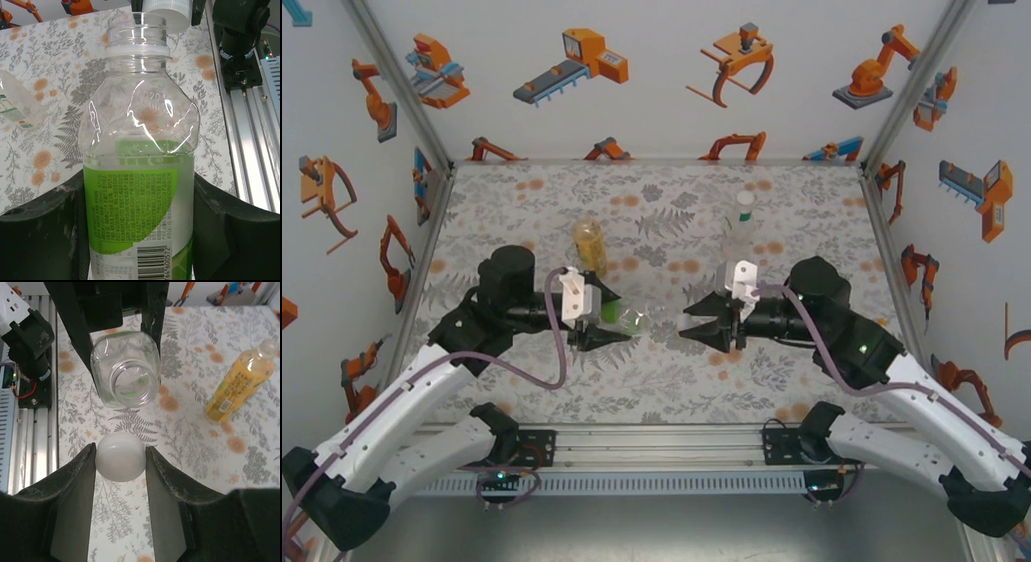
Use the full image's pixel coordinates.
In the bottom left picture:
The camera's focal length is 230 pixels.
The picture puts the white cap at pixel (121, 455) at a depth of 13.6 centimeters.
The picture puts the spot at (166, 432) at a depth of 50.8 centimeters.
Judging by eye, the spot at (163, 548) is 8.7 centimeters from the camera.
Judging by eye, the spot at (205, 498) is 6.9 centimeters from the camera.
The picture puts the spot at (65, 429) at a depth of 47.5 centimeters.
The camera sees the spot at (134, 325) at a depth of 66.9 centimeters.
A string stretched from the spot at (166, 432) to the spot at (50, 508) would measure 45.9 centimeters.
